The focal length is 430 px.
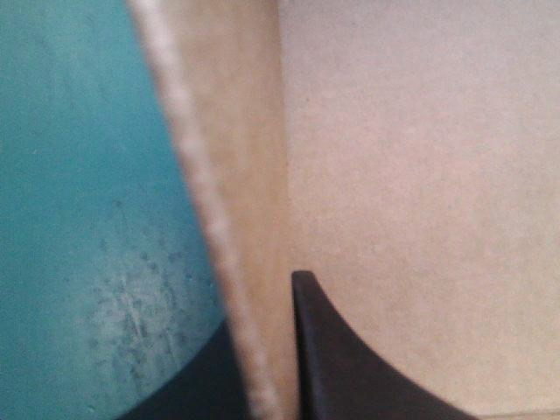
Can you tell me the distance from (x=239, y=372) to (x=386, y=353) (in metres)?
0.104

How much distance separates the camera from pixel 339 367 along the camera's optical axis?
0.236ft

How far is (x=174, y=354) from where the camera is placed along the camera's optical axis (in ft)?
0.614

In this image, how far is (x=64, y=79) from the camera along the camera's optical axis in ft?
0.615

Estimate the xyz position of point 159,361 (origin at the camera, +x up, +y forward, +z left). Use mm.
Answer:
(-75, 188, 51)

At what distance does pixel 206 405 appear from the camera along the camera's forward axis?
2.42 inches

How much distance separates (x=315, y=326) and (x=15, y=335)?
173 mm

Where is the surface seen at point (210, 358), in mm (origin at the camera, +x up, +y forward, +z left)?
(-30, 76, 12)

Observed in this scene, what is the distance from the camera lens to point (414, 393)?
0.064 m

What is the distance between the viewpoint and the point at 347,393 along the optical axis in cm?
6.4

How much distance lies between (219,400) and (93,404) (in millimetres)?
163

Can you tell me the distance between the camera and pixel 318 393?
2.55 inches

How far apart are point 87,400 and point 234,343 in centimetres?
15.1

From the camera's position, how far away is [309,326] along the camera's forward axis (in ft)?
0.282

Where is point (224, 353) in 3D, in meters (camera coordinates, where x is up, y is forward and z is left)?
(-0.029, 0.077, 0.009)

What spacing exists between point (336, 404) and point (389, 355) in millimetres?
109

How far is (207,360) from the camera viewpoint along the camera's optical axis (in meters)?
0.076
